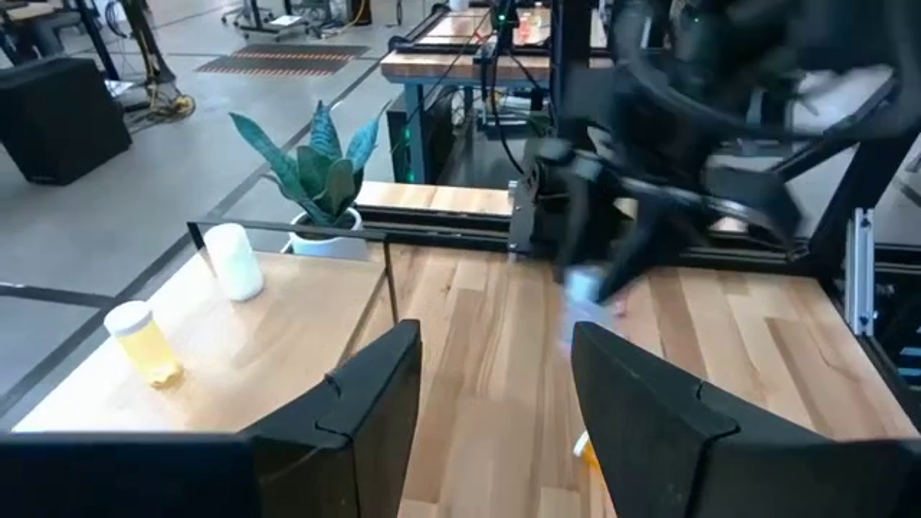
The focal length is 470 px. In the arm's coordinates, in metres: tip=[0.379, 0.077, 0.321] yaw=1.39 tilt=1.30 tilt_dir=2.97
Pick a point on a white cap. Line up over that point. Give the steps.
White cap: pixel (130, 317)
Where the gripper would land: below the picture
Gap right in the picture ≈ -0.235 m
Gap up in the picture ≈ 0.150 m
Picture right, in the arm's axes = (cos(yaw), sin(yaw)) = (cos(1.39), sin(1.39)) = (0.180, 0.984)
Picture up, in the arm's axes = (-sin(yaw), cos(yaw)) = (-0.984, 0.180)
Move = gap right * picture right + gap up * picture up = -0.235 * (0.180, 0.984) + 0.150 * (-0.984, 0.180) = (-0.190, -0.204) m
Target = tip + move = (0.379, 0.077) + (-0.190, -0.204) = (0.189, -0.127) m
Length of the move = sqrt((-0.190)^2 + (-0.204)^2) = 0.279 m
Lined up already (within 0.02 m)? 0.279 >= 0.02, so no
